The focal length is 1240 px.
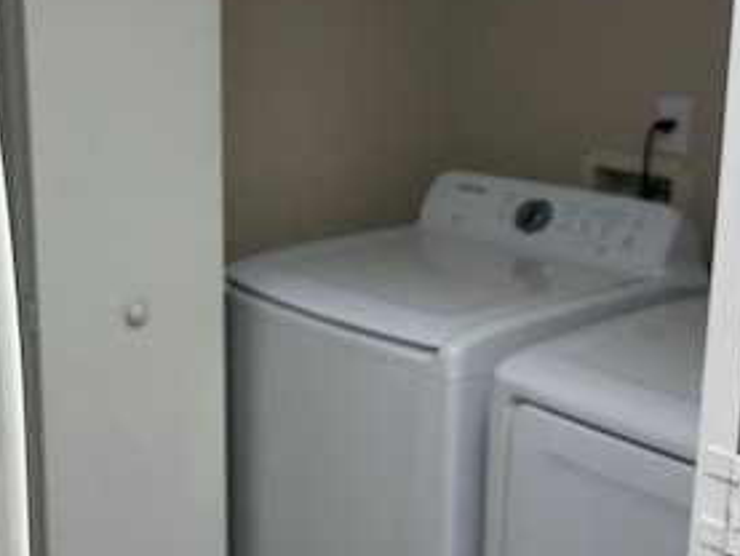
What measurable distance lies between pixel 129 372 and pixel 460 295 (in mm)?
604

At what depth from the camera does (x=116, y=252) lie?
7.05 feet

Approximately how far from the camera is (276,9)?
2.58m

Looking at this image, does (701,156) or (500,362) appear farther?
(701,156)

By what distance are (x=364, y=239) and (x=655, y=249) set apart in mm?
618

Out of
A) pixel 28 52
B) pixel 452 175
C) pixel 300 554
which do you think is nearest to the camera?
pixel 28 52

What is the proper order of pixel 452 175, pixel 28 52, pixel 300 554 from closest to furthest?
pixel 28 52 → pixel 300 554 → pixel 452 175

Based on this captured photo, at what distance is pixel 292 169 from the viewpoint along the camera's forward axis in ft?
8.83

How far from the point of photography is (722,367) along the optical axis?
130 cm

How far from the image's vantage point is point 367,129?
9.19ft

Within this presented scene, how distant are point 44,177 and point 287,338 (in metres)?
0.54

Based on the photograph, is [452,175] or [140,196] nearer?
[140,196]

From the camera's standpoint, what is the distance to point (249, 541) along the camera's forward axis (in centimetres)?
248

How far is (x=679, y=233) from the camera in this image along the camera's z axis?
2328 mm

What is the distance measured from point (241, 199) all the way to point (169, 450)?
0.61 m

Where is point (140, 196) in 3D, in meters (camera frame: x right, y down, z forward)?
(-0.41, -0.14, 2.16)

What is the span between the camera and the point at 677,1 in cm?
246

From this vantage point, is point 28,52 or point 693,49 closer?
point 28,52

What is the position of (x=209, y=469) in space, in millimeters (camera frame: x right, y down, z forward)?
(-305, 363, 2341)

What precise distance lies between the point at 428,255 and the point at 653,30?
614 mm

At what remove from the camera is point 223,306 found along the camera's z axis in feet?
7.63

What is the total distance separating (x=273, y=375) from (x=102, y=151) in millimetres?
542

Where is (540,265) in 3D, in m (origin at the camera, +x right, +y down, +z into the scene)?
(0.32, -0.02, 2.43)
